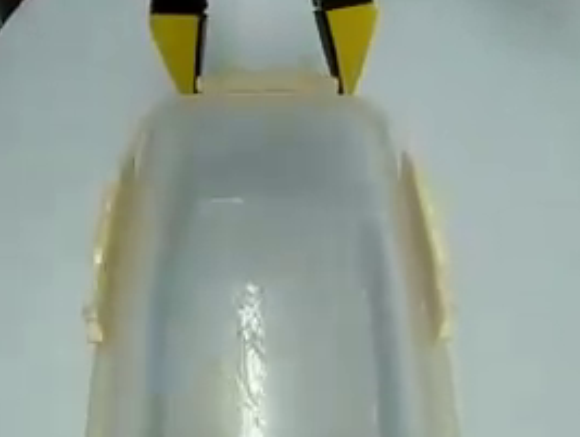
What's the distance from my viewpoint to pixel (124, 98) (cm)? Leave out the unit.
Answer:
30.7
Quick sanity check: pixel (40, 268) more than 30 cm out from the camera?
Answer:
Nope
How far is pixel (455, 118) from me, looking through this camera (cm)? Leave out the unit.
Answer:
30.9
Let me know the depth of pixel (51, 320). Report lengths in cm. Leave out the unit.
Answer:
20.5
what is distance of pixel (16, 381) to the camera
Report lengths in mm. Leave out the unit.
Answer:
184
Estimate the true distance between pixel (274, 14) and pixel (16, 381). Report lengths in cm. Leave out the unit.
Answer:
34.8
